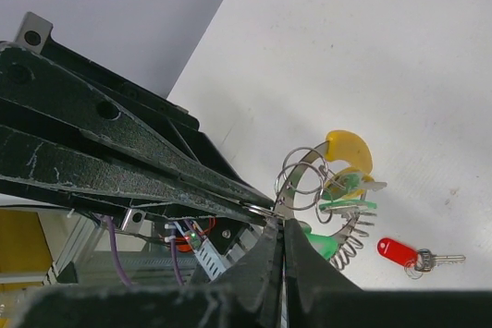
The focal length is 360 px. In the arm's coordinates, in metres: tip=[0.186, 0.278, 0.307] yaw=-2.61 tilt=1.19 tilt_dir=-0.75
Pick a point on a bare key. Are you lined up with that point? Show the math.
Bare key: pixel (427, 261)
Where the gripper would land if it went straight down: (444, 248)
Error right in the picture ≈ -0.018 m
Error up in the picture ≈ -0.013 m
Picture right, in the arm's axes = (cos(yaw), sin(yaw)) = (cos(-2.61), sin(-2.61)) = (-0.862, -0.507)
Picture up, in the arm's axes = (-sin(yaw), cos(yaw)) = (0.507, -0.862)
Move = error right × picture right + error up × picture up = -0.018 × (-0.862, -0.507) + (-0.013) × (0.507, -0.862) = (0.009, 0.020) m
Target = tip + move = (0.186, 0.278) + (0.009, 0.020) = (0.195, 0.298) m
Length of the move = √(0.009² + 0.020²) = 0.022 m
Lined up (within 0.02 m)? 0.022 ≥ 0.02, so no
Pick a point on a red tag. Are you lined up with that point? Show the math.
Red tag: pixel (392, 249)
Where the gripper would land if it went straight down: (444, 248)
Error right in the picture ≈ -0.055 m
Error up in the picture ≈ 0.000 m
Picture right, in the arm's axes = (cos(yaw), sin(yaw)) = (cos(-2.61), sin(-2.61)) = (-0.862, -0.507)
Picture up, in the arm's axes = (-sin(yaw), cos(yaw)) = (0.507, -0.862)
Move = error right × picture right + error up × picture up = -0.055 × (-0.862, -0.507) + 0.000 × (0.507, -0.862) = (0.047, 0.028) m
Target = tip + move = (0.186, 0.278) + (0.047, 0.028) = (0.233, 0.306) m
Length of the move = √(0.047² + 0.028²) = 0.055 m
Lined up (within 0.02 m)? 0.055 ≥ 0.02, so no
